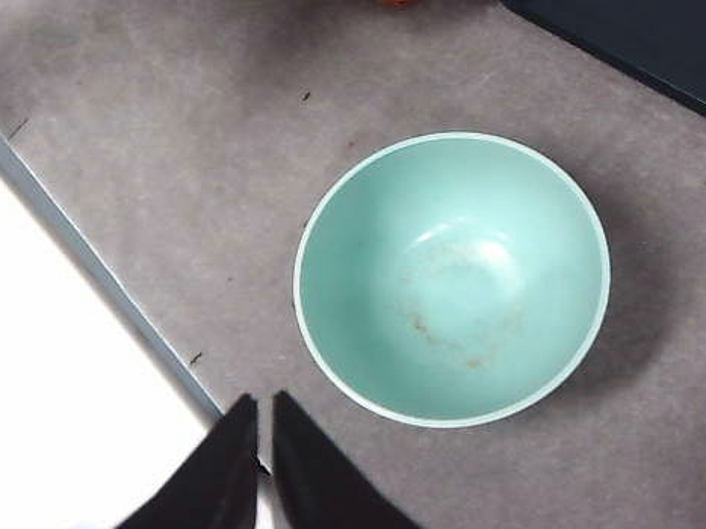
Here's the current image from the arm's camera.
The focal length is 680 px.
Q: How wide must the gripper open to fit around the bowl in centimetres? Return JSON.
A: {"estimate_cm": 12.1}
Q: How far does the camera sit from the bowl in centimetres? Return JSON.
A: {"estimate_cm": 31.7}
